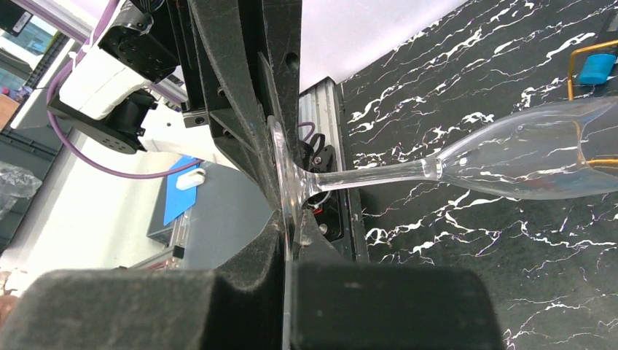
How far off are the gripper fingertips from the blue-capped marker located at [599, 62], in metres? 0.439 metres
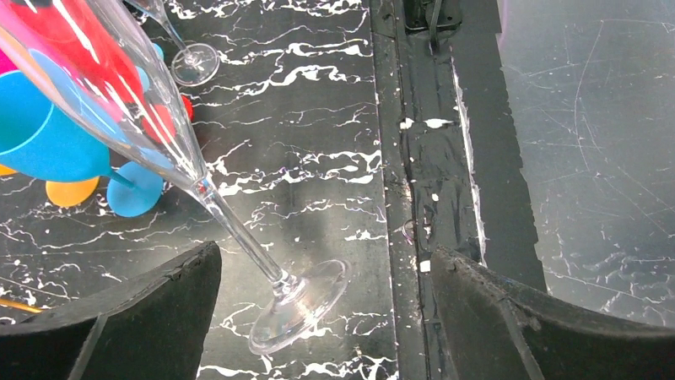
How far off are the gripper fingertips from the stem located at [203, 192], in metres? 0.077 metres
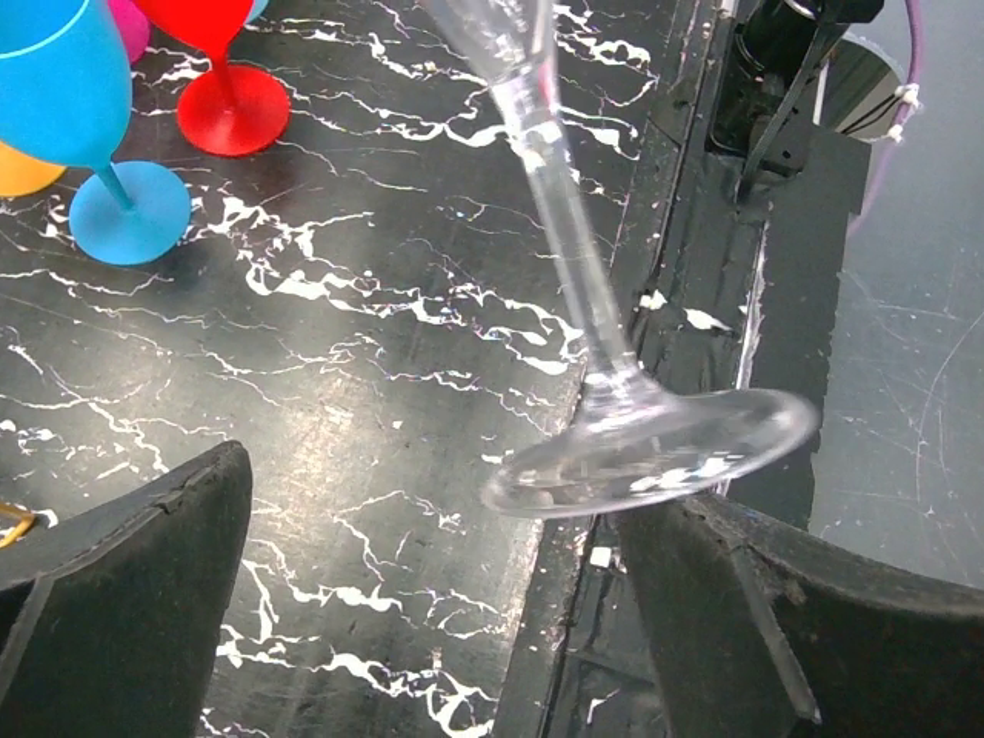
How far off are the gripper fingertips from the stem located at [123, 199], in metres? 0.338 metres
